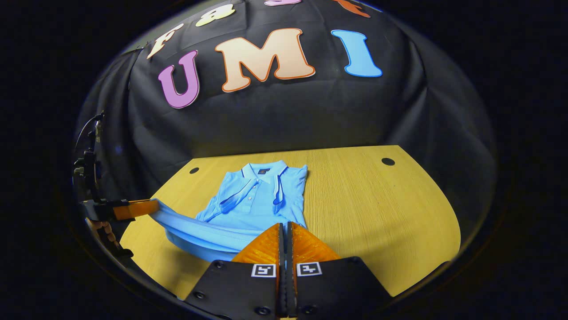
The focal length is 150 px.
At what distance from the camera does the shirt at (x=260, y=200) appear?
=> Around 36.6 cm.
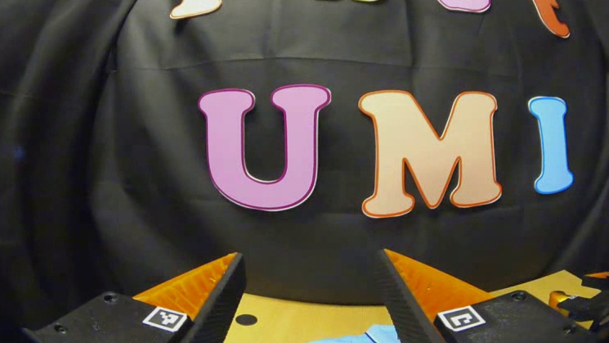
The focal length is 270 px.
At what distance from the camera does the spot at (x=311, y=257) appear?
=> Around 58.0 cm.
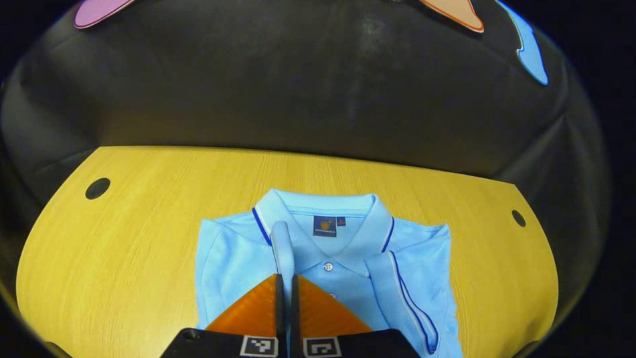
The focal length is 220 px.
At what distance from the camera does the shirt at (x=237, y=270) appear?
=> Around 17.2 cm.
